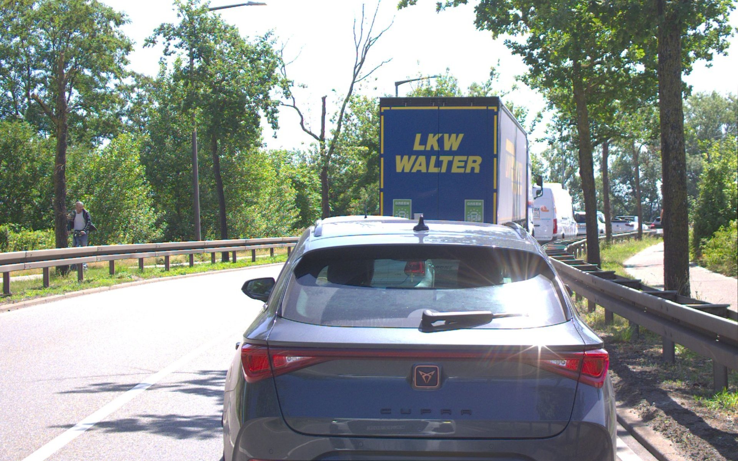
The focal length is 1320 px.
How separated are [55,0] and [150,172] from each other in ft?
69.1

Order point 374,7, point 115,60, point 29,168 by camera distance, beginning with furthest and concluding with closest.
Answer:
point 115,60 → point 29,168 → point 374,7

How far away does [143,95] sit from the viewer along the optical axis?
65.1 m

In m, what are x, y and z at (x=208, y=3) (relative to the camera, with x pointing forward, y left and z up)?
(39.01, 4.68, 6.55)

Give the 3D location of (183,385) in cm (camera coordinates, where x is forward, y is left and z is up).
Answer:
(1128, 157, -136)

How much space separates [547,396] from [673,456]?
11.0 feet

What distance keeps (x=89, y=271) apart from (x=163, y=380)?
57.7ft

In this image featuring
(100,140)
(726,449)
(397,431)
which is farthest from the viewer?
(100,140)

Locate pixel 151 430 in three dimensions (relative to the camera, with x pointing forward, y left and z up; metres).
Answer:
(9.13, 1.49, -1.41)

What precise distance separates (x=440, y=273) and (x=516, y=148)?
24429 mm

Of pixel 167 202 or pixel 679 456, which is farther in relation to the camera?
pixel 167 202

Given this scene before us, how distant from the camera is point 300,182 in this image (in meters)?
61.1

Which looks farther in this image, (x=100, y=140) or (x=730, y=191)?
(x=100, y=140)

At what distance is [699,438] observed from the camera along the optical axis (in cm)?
811

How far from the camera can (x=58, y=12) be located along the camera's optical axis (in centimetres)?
6224

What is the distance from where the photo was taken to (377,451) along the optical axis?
15.9 ft

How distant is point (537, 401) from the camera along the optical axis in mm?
4951

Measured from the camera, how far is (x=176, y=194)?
5102cm

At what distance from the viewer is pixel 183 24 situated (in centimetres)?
3906

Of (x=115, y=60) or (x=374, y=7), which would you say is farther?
(x=115, y=60)

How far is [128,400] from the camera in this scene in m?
10.4

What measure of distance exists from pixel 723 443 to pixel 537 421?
10.9ft

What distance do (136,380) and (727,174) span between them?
83.9 feet
